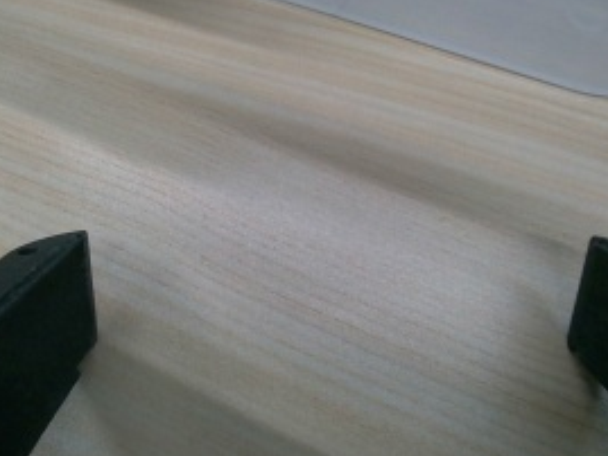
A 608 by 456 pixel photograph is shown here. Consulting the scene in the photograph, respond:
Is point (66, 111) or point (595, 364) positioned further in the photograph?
point (66, 111)

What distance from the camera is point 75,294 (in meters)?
0.074

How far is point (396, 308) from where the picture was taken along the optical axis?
0.102 metres

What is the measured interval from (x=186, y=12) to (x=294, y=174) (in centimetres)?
6.2

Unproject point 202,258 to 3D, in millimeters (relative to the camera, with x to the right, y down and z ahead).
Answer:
(-22, 7, 105)

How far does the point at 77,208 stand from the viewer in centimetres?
10.9

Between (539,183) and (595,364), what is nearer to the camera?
(595,364)

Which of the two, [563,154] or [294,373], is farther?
[563,154]

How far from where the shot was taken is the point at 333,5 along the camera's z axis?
139 millimetres

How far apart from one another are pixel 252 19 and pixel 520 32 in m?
0.075

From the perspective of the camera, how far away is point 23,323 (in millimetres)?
63

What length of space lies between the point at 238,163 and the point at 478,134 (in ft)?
0.194

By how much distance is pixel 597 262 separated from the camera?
3.10 inches

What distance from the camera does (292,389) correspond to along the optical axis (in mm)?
95

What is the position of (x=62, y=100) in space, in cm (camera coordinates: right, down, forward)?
(-6.2, -3.3, 12.2)

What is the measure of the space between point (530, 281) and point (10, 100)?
132 mm

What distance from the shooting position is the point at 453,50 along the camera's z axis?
0.436 ft

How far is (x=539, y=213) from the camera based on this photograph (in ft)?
0.371

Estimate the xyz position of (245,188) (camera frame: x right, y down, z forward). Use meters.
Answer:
(-0.014, -0.009, 0.113)

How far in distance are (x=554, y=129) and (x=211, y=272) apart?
0.296 feet

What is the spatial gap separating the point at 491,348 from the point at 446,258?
20mm
